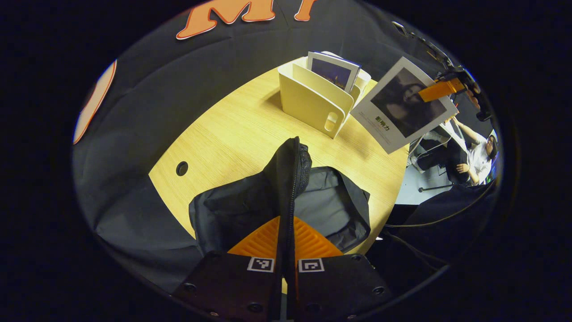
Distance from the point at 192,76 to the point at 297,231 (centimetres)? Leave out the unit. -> 52.6
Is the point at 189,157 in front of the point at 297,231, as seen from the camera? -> No.
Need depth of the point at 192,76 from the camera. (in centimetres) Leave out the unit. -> 30.3
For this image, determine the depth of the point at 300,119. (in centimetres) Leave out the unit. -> 45.2
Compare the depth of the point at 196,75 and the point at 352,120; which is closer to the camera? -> point at 196,75
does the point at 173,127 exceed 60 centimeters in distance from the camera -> No.
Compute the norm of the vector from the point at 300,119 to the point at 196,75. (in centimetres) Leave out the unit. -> 40.0
